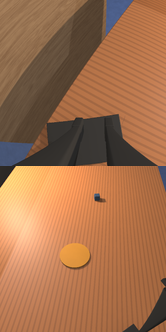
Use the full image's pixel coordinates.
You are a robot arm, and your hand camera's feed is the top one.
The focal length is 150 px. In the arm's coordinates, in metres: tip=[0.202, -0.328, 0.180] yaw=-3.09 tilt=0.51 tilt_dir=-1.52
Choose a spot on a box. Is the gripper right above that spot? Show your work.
Box: pixel (90, 139)
Where the gripper would land: (96, 130)
Gap right in the image ≈ -0.010 m
Gap up in the image ≈ -0.013 m
Image right, in the arm's axes = (cos(yaw), sin(yaw)) = (cos(-3.09), sin(-3.09)) = (-0.999, -0.052)
Image up, in the arm's axes = (-sin(yaw), cos(yaw)) = (0.052, -0.999)
Move = gap right * image right + gap up * image up = -0.010 * (-0.999, -0.052) + (-0.013) * (0.052, -0.999) = (0.009, 0.014) m
Target = tip + move = (0.202, -0.328) + (0.009, 0.014) = (0.211, -0.314) m
Distance to move = sqrt(0.009^2 + 0.014^2) = 0.017 m
Lined up (within 0.02 m)? 0.017 < 0.02, so yes
